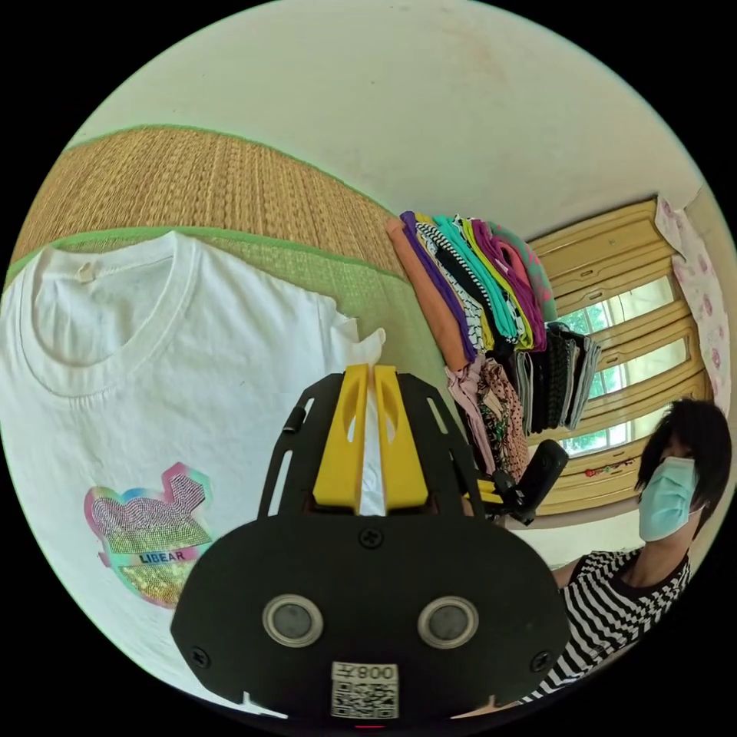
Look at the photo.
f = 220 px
how far pixel (291,223) from pixel (522,237)
Options: 3.154 m | 1.487 m | 2.166 m
Answer: 1.487 m
From the camera, how far is pixel (291,223)?
Options: 0.079 m | 0.158 m | 0.039 m | 0.318 m
Answer: 0.318 m
Depth of pixel (539,246) from the viewer?
Options: 1.043 m | 1.636 m
Answer: 1.043 m
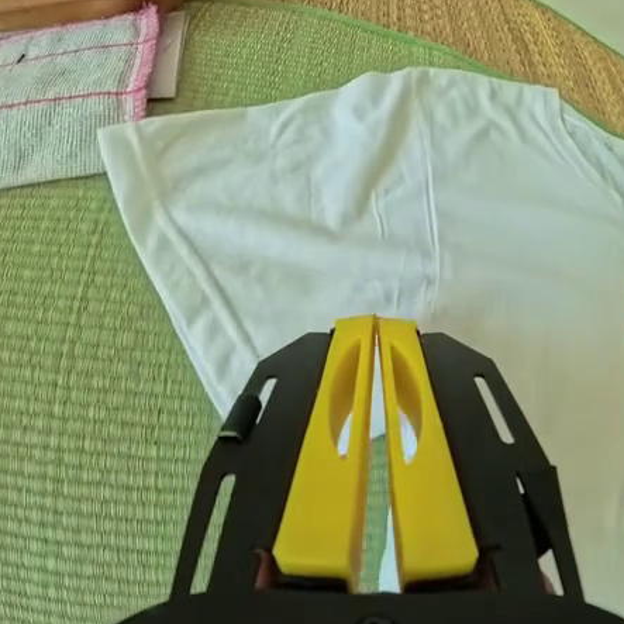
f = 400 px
how far pixel (111,154) from pixel (586,199)
Options: 0.459 m | 0.680 m
Answer: 0.459 m
From the camera, how far is pixel (586,199)?
Options: 0.997 m | 0.365 m | 1.647 m | 0.604 m
Answer: 0.365 m
Depth of pixel (271,7) from the viewer?
Options: 0.363 m | 0.526 m
Answer: 0.363 m
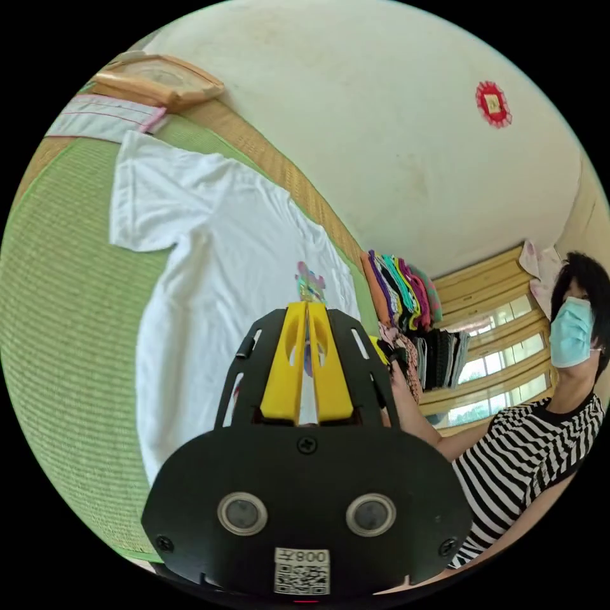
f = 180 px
how far pixel (298,248) from pixel (155,345)
Options: 0.423 m | 0.231 m
Answer: 0.423 m
From the camera, how far is pixel (391,252)?
Options: 1.354 m | 2.513 m
Answer: 1.354 m
Depth of pixel (377,417) from the viewer?
Options: 0.027 m | 0.123 m | 0.261 m | 0.058 m
Answer: 0.058 m
